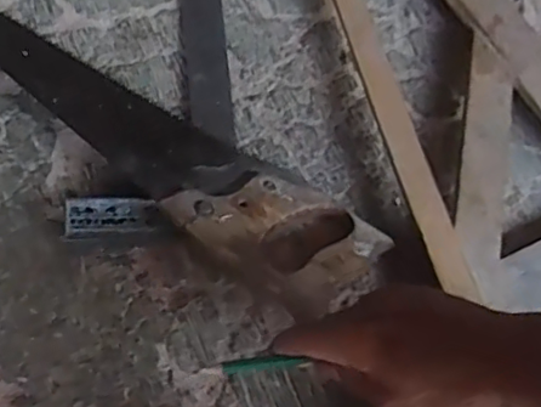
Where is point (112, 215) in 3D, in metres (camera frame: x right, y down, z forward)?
(-0.136, 0.010, 0.572)

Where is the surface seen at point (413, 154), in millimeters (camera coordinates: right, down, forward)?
(115, -40, 625)

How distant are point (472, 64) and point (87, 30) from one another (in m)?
0.362

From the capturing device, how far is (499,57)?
27.77 inches

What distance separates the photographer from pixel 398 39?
0.727m

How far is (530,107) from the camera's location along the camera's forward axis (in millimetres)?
687

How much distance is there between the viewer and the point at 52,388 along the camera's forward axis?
0.512m

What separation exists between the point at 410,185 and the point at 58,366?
1.080 ft

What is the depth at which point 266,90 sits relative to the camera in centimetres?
67.3

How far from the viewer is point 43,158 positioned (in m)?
0.595

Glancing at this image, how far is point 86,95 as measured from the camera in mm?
601

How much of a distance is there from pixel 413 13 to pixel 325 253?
301mm

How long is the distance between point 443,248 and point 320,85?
0.653 feet

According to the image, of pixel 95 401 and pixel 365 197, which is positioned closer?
pixel 95 401

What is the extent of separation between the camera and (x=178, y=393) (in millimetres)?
535

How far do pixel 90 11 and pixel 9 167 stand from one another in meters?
0.184

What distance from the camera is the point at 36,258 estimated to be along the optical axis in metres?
0.557

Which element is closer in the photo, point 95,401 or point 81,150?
point 95,401

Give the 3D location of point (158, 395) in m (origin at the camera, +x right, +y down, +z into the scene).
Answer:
(-0.089, 0.152, 0.530)

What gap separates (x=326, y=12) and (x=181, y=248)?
29.1 centimetres
